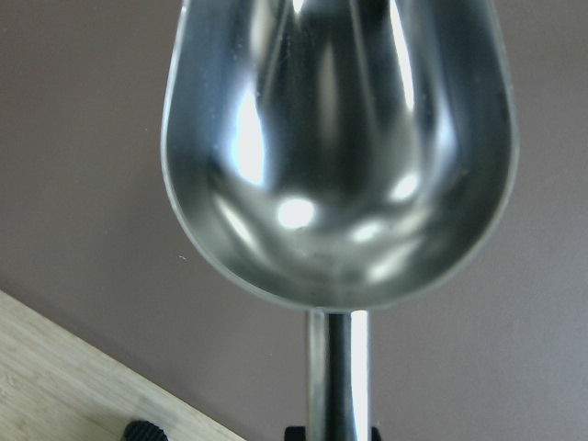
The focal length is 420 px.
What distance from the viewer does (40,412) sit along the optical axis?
301 mm

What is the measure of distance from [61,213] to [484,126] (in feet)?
0.93

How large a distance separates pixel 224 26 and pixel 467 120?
0.08 metres

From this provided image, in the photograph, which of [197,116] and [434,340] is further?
[434,340]

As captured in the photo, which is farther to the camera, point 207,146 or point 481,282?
point 481,282

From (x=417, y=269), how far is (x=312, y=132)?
0.174ft

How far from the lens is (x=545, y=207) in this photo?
298 millimetres

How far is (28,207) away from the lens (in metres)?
0.31

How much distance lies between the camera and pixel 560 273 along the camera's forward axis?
0.30 meters

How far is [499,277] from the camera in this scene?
0.988ft

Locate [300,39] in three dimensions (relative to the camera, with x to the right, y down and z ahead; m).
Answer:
(0.002, -0.055, 0.131)

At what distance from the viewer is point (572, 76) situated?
29.4 centimetres

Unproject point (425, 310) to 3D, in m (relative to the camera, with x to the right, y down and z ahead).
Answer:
(0.093, 0.065, 0.304)

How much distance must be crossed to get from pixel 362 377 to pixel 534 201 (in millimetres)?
255

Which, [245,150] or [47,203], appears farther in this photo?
[47,203]

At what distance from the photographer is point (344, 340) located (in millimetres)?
96

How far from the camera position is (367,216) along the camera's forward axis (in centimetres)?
12.5

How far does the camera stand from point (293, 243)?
0.12m

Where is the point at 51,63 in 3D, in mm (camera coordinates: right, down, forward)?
(-175, -112, 305)

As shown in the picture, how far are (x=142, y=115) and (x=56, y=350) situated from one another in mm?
179

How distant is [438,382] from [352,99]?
246mm
